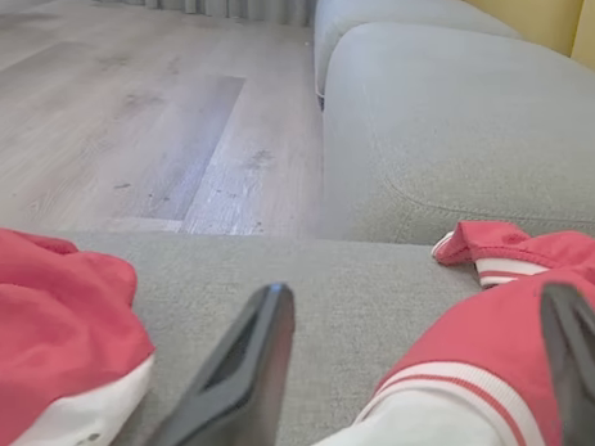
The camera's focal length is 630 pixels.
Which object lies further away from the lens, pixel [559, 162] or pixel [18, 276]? Pixel [559, 162].
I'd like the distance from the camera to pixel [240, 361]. 3.6 in.
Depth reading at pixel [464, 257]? 14.5 in.
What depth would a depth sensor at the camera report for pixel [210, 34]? 118.9 in.
